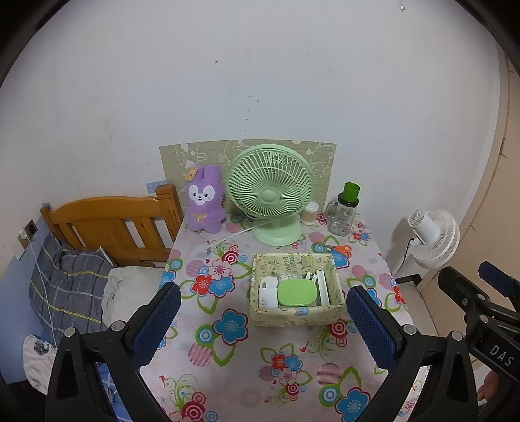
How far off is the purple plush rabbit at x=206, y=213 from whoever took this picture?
Somewhere near 629 mm.
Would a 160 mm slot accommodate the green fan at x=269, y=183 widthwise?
Nope.
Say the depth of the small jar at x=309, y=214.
Approximately 689 mm.
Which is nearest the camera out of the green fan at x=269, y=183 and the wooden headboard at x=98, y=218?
The green fan.
